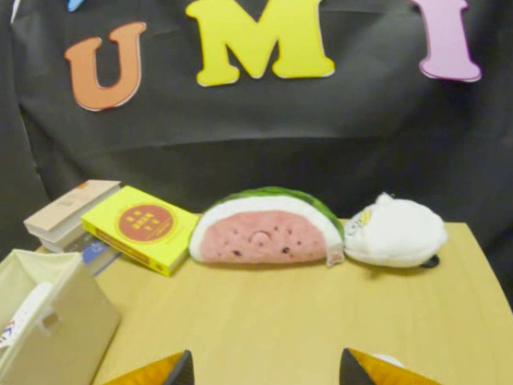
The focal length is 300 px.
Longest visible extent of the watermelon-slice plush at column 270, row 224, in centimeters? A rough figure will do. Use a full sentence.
Based on the photo, the length of the watermelon-slice plush at column 270, row 224 is estimated at 27 cm.
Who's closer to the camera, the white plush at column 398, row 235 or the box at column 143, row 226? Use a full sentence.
Comparing the white plush at column 398, row 235 and the box at column 143, row 226, the smaller distance from the camera belongs to the white plush.
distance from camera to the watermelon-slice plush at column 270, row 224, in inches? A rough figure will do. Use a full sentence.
From the viewpoint of this photo, the watermelon-slice plush at column 270, row 224 is 21 in away.
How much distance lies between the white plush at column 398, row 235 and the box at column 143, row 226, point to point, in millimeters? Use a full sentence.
The distance of the white plush at column 398, row 235 from the box at column 143, row 226 is about 515 mm.
